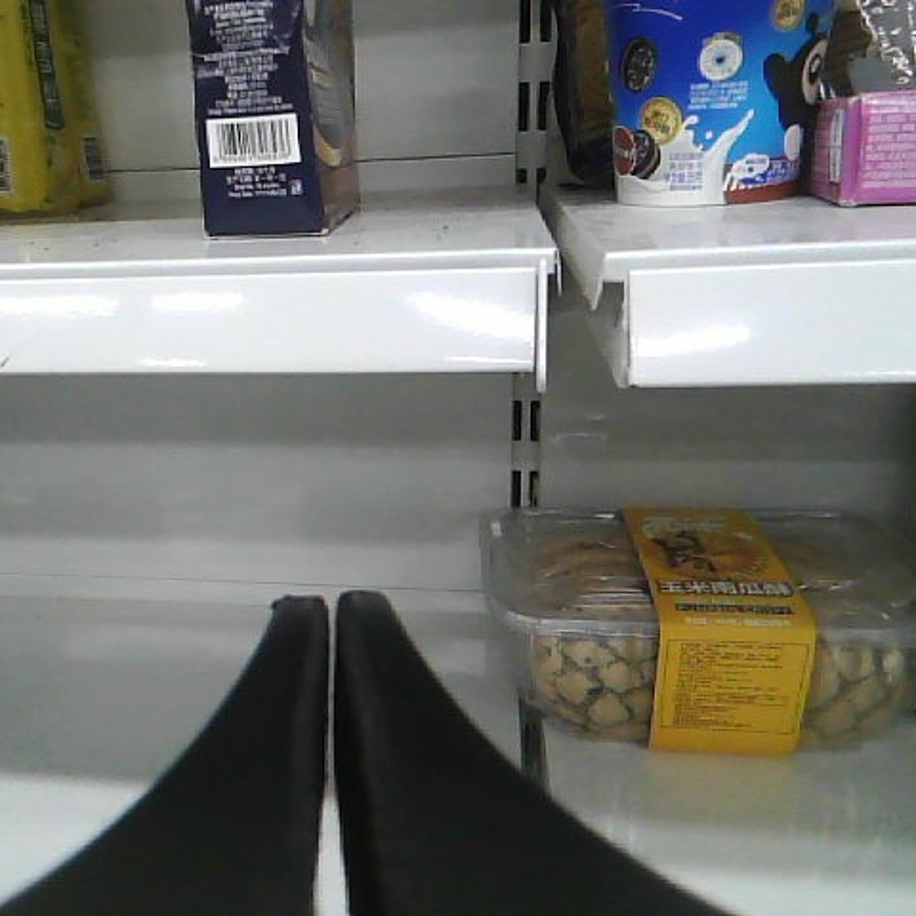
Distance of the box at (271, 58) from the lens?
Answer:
About 11.9 inches.
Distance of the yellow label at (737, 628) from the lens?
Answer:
About 18.2 inches.
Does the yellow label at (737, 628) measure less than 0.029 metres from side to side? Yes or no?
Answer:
No.
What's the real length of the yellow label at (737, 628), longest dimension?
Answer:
About 5.8 inches.
